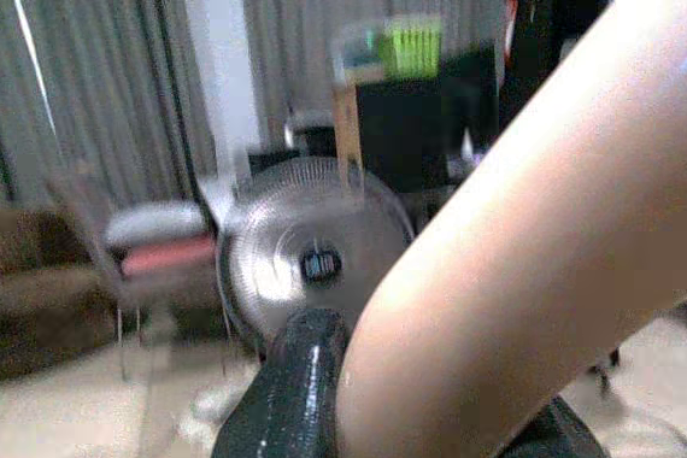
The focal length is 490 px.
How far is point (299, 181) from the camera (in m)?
1.029
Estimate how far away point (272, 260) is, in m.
1.005
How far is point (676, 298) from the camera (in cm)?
7.1
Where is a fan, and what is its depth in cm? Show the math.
Location: (309, 240)
Edge pixels: (243, 337), (356, 168)
Apparent size = √((356 − 243)² + (337 − 168)²) = 203 px
Physical size ≈ 42.8 cm
Depth = focal length × physical size ÷ apparent size = 490 × 42.8 ÷ 203 = 103.3 cm
